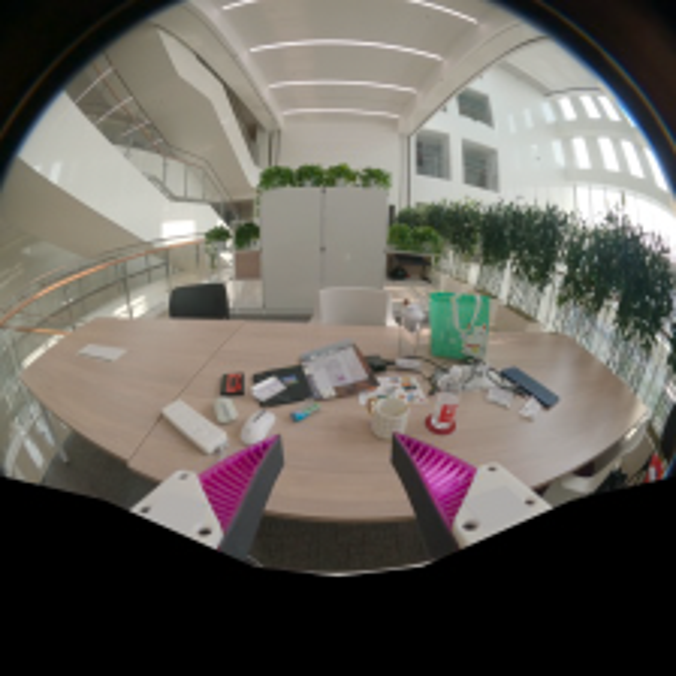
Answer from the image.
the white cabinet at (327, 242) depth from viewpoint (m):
3.02
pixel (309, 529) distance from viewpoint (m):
1.02
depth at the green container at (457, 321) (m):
0.94
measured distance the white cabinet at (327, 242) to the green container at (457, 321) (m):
2.41
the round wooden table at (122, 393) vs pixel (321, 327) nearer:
round wooden table at (122, 393)
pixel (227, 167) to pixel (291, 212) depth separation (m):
2.18
